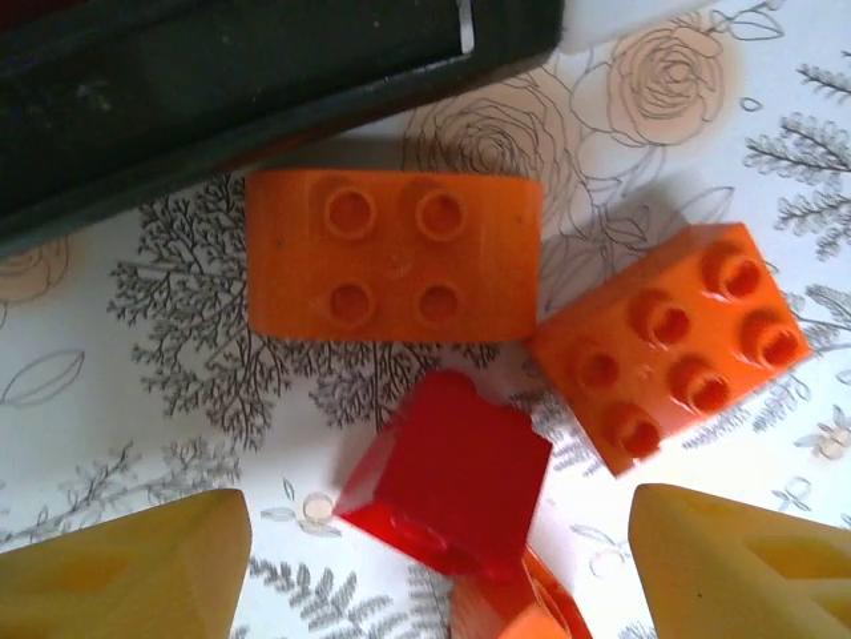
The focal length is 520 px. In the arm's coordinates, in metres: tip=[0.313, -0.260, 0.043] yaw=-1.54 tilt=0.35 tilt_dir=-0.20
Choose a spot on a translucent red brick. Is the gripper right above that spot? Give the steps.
Translucent red brick: pixel (446, 486)
Going straight down, the gripper lands at: (437, 496)
Gap right in the picture ~ 0.001 m
Gap up in the picture ~ 0.001 m
Picture right, in the arm's axes = (cos(yaw), sin(yaw)) = (cos(-1.54), sin(-1.54)) = (0.031, -1.000)
Picture up, in the arm's axes = (-sin(yaw), cos(yaw)) = (1.000, 0.031)
Move = gap right * picture right + gap up * picture up = 0.001 * (0.031, -1.000) + 0.001 * (1.000, 0.031) = (0.001, -0.001) m
New position = tip + move = (0.313, -0.260) + (0.001, -0.001) = (0.314, -0.261) m
Length of the move = sqrt(0.001**2 + (-0.001)**2) = 0.001 m
Lined up (within 0.02 m)? 0.001 < 0.02, so yes
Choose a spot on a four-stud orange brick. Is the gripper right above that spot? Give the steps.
Four-stud orange brick: pixel (392, 253)
Going straight down, the gripper lands at: (437, 496)
Gap right in the picture ~ -0.008 m
Gap up in the picture ~ 0.046 m
Picture right, in the arm's axes = (cos(yaw), sin(yaw)) = (cos(-1.54), sin(-1.54)) = (0.031, -1.000)
Picture up, in the arm's axes = (-sin(yaw), cos(yaw)) = (1.000, 0.031)
Move = gap right * picture right + gap up * picture up = -0.008 * (0.031, -1.000) + 0.046 * (1.000, 0.031) = (0.046, 0.009) m
New position = tip + move = (0.313, -0.260) + (0.046, 0.009) = (0.359, -0.251) m
Length of the move = sqrt(0.046**2 + 0.009**2) = 0.047 m
Lined up (within 0.02 m)? 0.047 >= 0.02, so no
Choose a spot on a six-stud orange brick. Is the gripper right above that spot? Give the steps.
Six-stud orange brick: pixel (665, 346)
Going straight down, the gripper lands at: (437, 496)
Gap right in the picture ~ 0.045 m
Gap up in the picture ~ 0.028 m
Picture right, in the arm's axes = (cos(yaw), sin(yaw)) = (cos(-1.54), sin(-1.54)) = (0.031, -1.000)
Picture up, in the arm's axes = (-sin(yaw), cos(yaw)) = (1.000, 0.031)
Move = gap right * picture right + gap up * picture up = 0.045 * (0.031, -1.000) + 0.028 * (1.000, 0.031) = (0.029, -0.044) m
New position = tip + move = (0.313, -0.260) + (0.029, -0.044) = (0.342, -0.304) m
Length of the move = sqrt(0.029**2 + (-0.044)**2) = 0.053 m
Lined up (within 0.02 m)? 0.053 >= 0.02, so no
